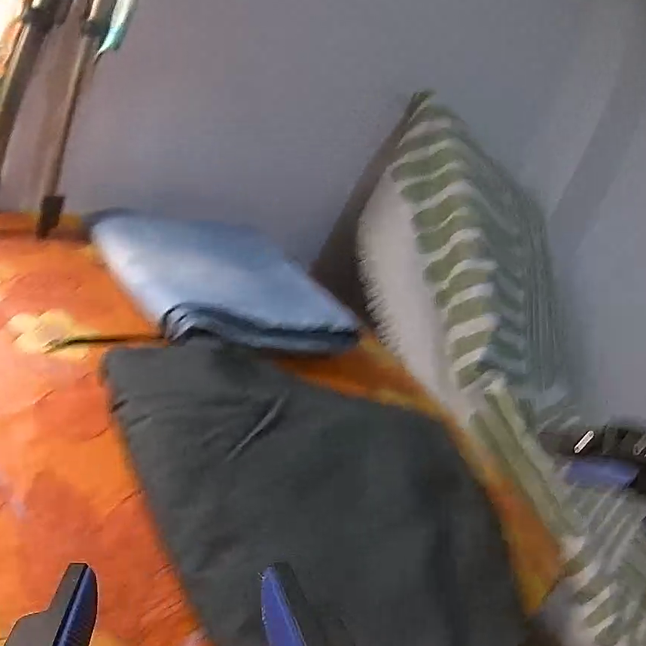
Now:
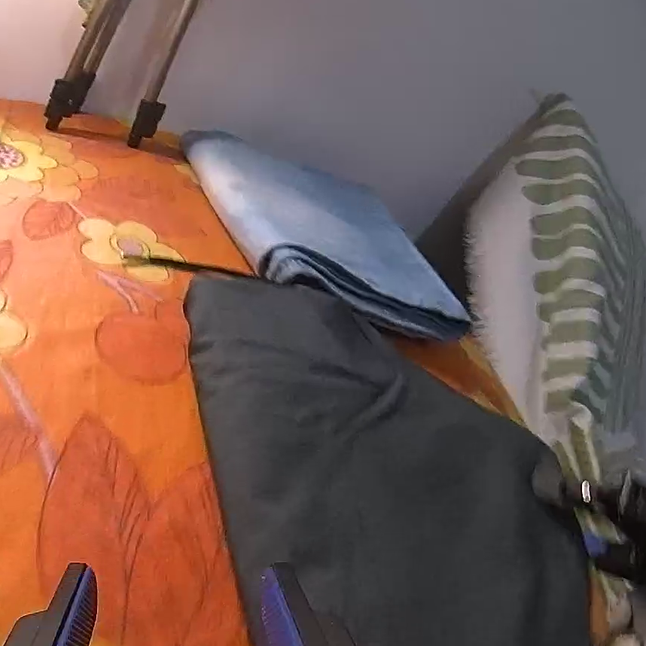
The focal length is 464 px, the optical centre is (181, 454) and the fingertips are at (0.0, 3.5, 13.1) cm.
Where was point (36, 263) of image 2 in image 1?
out of view
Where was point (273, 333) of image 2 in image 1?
[174, 382]
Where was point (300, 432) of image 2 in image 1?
[202, 454]
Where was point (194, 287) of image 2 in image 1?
[107, 359]
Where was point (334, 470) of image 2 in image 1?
[232, 479]
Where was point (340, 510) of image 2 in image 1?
[240, 508]
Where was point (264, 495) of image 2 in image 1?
[179, 507]
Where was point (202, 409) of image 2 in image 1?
[128, 452]
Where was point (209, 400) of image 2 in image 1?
[130, 443]
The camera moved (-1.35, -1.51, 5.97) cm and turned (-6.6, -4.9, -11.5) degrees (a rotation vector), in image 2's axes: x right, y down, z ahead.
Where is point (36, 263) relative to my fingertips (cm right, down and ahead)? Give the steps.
In image 1: out of view, so can't triangulate
Estimated depth ≈ 21.8 cm
Right of the camera ≈ -7.6 cm
Down from the camera ≈ -9.9 cm
Offset = (right, down, depth) − fingertips = (-7.6, -9.9, 21.8) − (0.0, 3.5, 13.1) = (-7.6, -13.4, 8.7) cm
Would closing now pinch that exact spot? no
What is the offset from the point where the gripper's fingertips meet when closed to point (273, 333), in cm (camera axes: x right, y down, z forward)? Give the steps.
In image 1: (174, 382)
Lens distortion: too large to triangulate
Estimated depth ≈ 21.3 cm
Right of the camera ≈ 4.4 cm
Down from the camera ≈ -5.8 cm
Offset = (right, down, depth) − fingertips = (4.4, -5.8, 21.3) − (0.0, 3.5, 13.1) = (4.4, -9.3, 8.2) cm
Would closing now pinch that exact spot? no
